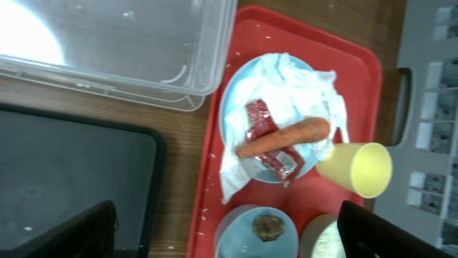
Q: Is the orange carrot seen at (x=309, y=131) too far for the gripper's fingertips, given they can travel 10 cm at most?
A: yes
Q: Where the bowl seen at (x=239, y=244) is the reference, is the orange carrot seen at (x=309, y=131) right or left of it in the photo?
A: right
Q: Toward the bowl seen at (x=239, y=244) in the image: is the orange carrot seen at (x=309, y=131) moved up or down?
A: down
